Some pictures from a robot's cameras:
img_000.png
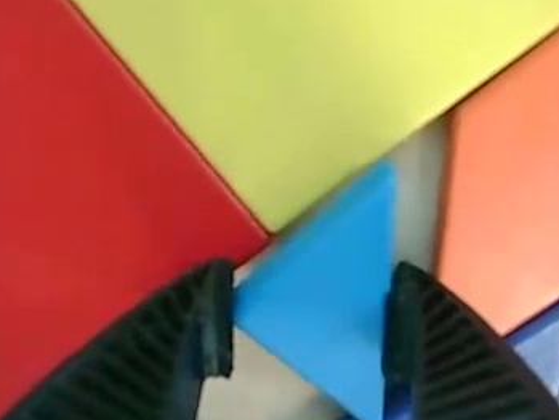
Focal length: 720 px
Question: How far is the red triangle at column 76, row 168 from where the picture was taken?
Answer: about 121 millimetres

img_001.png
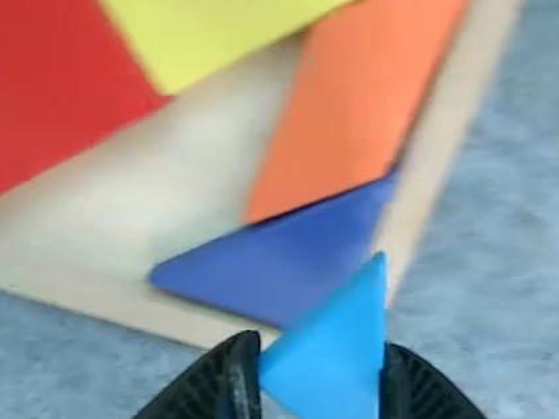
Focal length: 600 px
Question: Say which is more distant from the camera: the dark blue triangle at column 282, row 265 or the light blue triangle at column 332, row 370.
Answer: the dark blue triangle

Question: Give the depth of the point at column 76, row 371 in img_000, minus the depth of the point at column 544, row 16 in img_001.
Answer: -25 millimetres

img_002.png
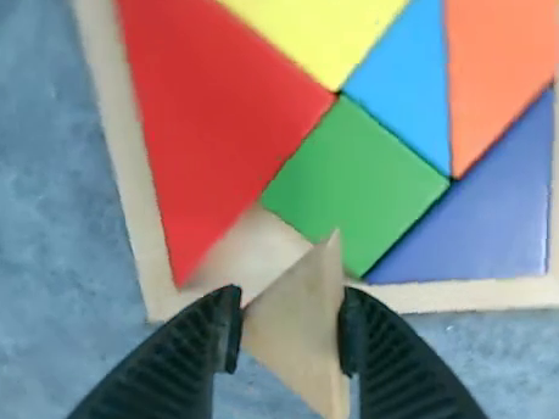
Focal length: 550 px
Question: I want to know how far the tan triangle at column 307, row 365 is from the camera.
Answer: about 121 millimetres

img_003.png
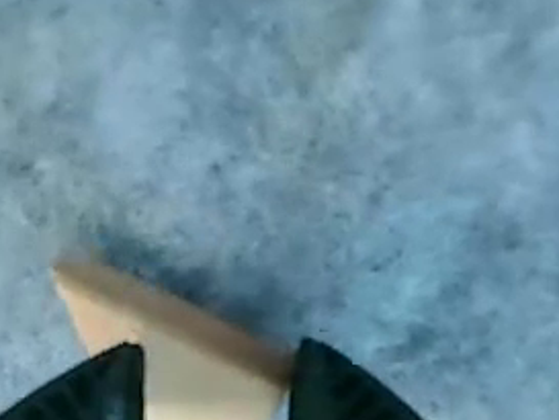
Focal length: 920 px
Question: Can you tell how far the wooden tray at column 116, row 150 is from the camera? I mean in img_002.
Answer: about 145 millimetres

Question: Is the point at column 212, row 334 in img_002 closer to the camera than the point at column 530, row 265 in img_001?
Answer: yes

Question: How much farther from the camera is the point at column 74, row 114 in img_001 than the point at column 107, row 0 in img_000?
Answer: 23 millimetres

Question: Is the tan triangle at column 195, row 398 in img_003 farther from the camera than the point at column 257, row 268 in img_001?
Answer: no

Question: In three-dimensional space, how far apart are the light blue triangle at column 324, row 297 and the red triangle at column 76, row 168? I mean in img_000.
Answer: about 46 millimetres

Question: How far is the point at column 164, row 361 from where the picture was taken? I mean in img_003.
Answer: about 122 millimetres

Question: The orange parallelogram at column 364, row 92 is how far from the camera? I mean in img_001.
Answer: about 124 millimetres

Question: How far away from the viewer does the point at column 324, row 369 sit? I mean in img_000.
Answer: about 121 millimetres

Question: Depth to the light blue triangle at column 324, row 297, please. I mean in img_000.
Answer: about 116 millimetres

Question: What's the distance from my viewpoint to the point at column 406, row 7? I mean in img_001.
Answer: about 117 millimetres

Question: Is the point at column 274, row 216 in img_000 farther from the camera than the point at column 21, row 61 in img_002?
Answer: no

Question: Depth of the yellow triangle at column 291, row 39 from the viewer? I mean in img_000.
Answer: about 109 millimetres

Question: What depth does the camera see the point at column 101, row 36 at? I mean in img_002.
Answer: about 135 millimetres

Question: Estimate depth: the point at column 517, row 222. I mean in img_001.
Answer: about 141 millimetres

